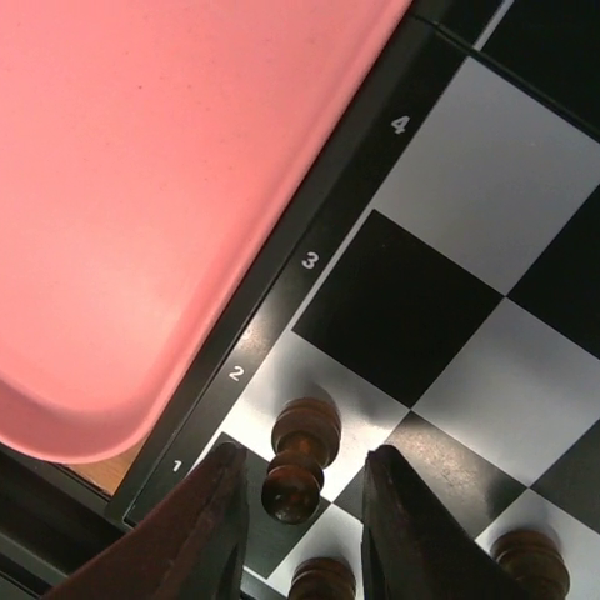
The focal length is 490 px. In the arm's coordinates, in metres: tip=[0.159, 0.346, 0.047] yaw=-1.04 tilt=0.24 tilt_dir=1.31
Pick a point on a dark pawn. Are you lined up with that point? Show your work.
Dark pawn: at (299, 460)
Going straight down, the gripper lands at: (309, 472)
Gap right in the picture ≈ -0.002 m
Gap up in the picture ≈ 0.002 m
Picture right, in the arm's axes = (cos(yaw), sin(yaw)) = (cos(-1.04), sin(-1.04)) = (0.506, -0.862)
Picture up, in the arm's axes = (-sin(yaw), cos(yaw)) = (0.862, 0.506)
Move = gap right · picture right + gap up · picture up = -0.002 · (0.506, -0.862) + 0.002 · (0.862, 0.506) = (0.001, 0.003) m
Goal = tip + move = (0.159, 0.346) + (0.001, 0.003) = (0.160, 0.349) m
Length of the move = √(0.001² + 0.003²) = 0.003 m
Lined up (within 0.02 m)? 0.003 < 0.02, so yes
